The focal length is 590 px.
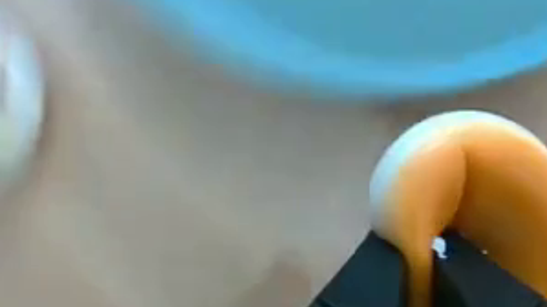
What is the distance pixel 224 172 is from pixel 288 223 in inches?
0.91

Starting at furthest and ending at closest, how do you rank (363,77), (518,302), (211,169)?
(211,169) → (363,77) → (518,302)

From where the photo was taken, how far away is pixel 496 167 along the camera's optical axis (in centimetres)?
9.6

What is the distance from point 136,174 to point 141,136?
0.011m

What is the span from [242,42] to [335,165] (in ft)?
0.133

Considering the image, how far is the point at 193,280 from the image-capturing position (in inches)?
6.65

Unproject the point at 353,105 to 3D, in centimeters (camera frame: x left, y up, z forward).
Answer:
(-2.2, 1.3, 16.1)

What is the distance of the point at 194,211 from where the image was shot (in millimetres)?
171

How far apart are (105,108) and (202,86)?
0.030 metres

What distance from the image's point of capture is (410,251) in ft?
0.303

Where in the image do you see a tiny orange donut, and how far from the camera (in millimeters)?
(489, 218), 98 millimeters

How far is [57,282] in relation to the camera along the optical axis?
18.0 centimetres

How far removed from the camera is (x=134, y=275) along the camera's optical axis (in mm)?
174

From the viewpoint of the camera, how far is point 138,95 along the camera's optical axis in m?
0.179

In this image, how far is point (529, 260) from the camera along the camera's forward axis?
0.099 metres

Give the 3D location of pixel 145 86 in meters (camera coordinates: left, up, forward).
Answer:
(0.036, 0.019, 0.179)

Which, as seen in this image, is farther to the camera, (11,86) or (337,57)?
(11,86)

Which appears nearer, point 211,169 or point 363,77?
point 363,77
